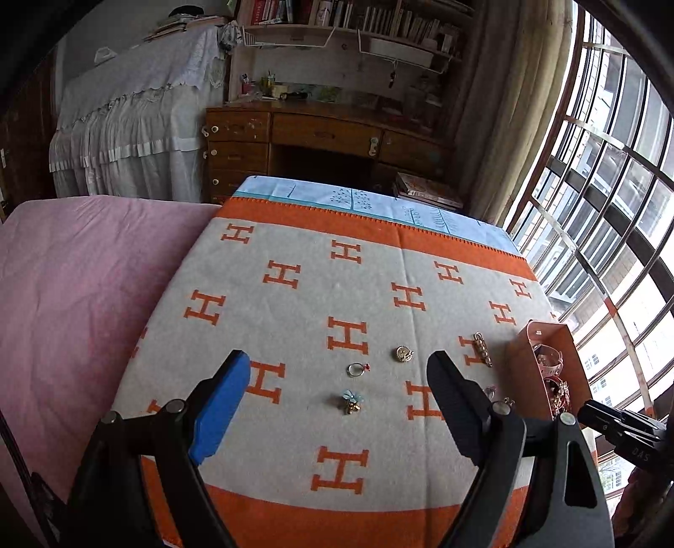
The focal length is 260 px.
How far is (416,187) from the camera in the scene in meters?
0.887

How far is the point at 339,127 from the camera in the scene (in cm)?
97.6

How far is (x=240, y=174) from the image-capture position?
1163 millimetres

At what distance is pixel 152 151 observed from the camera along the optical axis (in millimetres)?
947

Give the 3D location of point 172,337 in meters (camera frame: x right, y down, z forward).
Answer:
(-0.185, 0.059, 0.248)

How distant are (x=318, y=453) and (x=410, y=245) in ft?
1.177

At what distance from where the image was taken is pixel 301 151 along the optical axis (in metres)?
1.231

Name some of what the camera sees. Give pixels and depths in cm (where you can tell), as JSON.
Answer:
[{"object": "ring", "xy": [357, 369]}, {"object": "flower charm", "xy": [351, 401], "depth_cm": 22.9}, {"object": "wooden desk", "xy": [328, 139], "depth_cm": 102.0}, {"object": "pink bed sheet", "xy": [84, 295]}]

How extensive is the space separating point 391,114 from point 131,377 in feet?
5.389

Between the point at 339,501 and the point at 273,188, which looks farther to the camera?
the point at 273,188

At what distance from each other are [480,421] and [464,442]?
0.011 meters

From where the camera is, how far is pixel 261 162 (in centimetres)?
111.1

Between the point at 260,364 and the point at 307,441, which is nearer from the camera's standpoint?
the point at 307,441

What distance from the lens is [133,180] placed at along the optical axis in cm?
105.5

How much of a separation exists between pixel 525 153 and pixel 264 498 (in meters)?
0.938

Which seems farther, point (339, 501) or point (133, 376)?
point (133, 376)

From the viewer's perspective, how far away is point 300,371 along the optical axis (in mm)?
253

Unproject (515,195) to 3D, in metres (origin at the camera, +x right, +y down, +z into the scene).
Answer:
(0.565, -0.283, 0.630)
